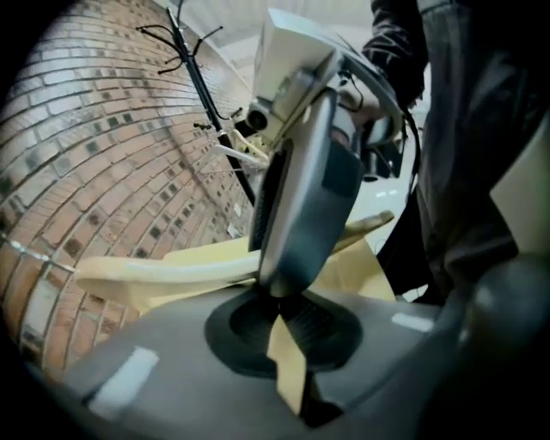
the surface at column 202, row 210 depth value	26 in
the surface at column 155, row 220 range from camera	15 in
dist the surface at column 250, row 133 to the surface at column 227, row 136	51 in
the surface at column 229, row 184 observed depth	42 in
